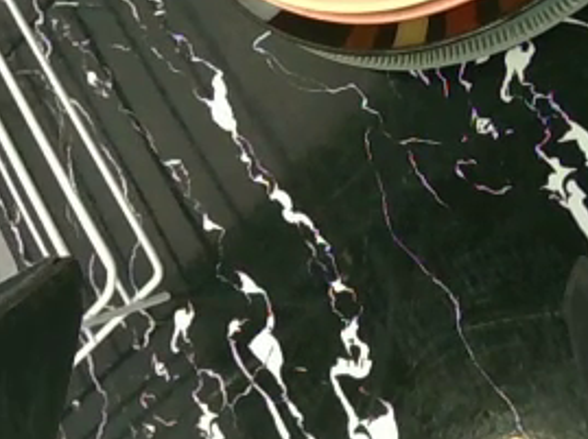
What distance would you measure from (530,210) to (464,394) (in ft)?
0.239

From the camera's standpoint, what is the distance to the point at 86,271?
1.415ft

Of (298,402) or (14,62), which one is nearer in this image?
(298,402)

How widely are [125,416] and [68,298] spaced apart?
0.928 ft

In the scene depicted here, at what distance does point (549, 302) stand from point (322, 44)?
124mm

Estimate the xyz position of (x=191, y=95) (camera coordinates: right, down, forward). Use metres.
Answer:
(-0.047, -0.057, 0.393)

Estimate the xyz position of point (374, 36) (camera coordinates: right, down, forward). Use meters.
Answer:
(0.029, -0.065, 0.300)

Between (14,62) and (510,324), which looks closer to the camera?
(510,324)

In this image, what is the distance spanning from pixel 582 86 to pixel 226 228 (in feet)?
0.543

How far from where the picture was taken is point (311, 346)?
358 mm

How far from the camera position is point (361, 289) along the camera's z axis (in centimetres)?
34.4

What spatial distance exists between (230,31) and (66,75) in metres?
0.106

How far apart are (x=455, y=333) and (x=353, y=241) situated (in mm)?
56

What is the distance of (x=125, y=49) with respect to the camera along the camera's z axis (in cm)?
41.6

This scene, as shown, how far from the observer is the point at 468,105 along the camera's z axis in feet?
1.042

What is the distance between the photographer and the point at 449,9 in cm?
28.0

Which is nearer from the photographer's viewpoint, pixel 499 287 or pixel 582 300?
pixel 582 300

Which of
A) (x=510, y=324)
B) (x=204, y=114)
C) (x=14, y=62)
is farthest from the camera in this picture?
(x=14, y=62)

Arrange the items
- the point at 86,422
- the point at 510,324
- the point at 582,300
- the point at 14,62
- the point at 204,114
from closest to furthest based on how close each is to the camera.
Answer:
the point at 582,300 → the point at 510,324 → the point at 204,114 → the point at 86,422 → the point at 14,62

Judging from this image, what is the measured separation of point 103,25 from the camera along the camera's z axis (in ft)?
1.394

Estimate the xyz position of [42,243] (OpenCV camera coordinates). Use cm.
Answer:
(-12.9, 1.2, 44.8)

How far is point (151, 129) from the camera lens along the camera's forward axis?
407 mm

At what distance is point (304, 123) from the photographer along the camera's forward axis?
1.176 feet
